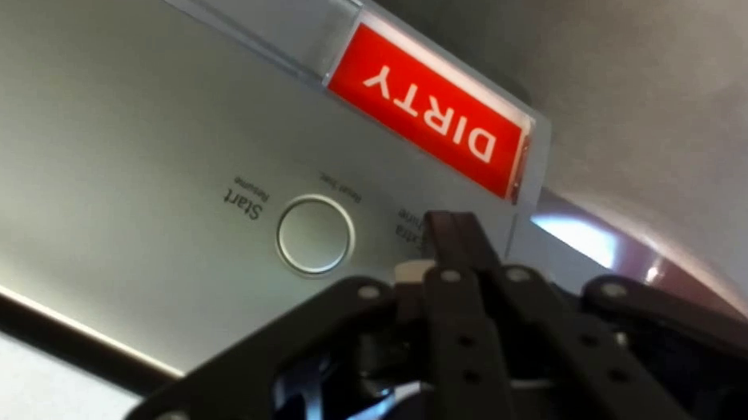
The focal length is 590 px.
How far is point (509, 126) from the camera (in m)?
0.225
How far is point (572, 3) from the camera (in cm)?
81.1
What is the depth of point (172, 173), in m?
0.158
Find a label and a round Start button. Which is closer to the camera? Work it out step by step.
Label: pixel (428, 107), depth ~ 21.0 cm
Round Start button: pixel (314, 234), depth ~ 16.6 cm
Depths: 16.6 < 21.0
Answer: round Start button
